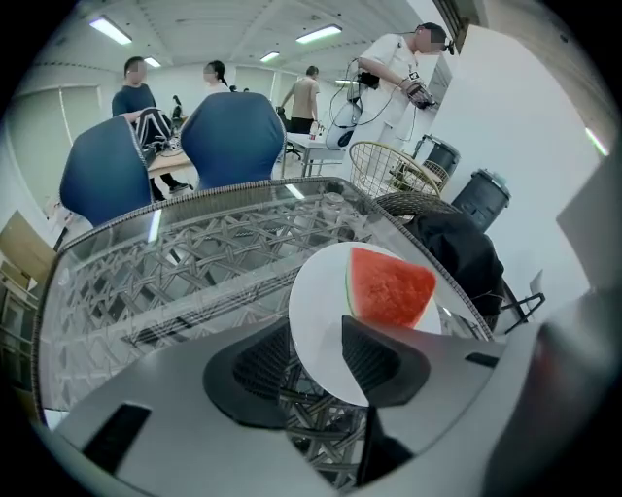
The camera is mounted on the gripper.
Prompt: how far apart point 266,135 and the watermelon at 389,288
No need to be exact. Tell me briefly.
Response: Close to 29 inches.

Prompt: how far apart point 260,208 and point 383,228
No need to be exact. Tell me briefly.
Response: Close to 8 inches.

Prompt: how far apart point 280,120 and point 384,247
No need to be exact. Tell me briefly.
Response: Close to 28 inches.

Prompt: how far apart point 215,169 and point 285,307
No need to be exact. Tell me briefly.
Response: Close to 29 inches.

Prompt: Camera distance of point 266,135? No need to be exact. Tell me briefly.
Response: Roughly 21 inches from the viewpoint.

